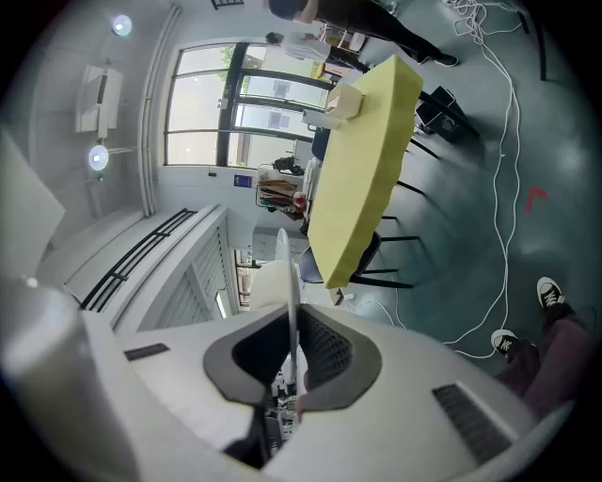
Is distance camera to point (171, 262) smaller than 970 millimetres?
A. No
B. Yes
A.
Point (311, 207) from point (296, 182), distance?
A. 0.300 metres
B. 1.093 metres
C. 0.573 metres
B.
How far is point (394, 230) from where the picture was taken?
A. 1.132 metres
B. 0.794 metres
A.
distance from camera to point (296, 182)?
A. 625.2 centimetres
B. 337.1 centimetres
B.
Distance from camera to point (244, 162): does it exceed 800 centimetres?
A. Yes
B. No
B.
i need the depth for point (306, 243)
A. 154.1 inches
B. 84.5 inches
A.
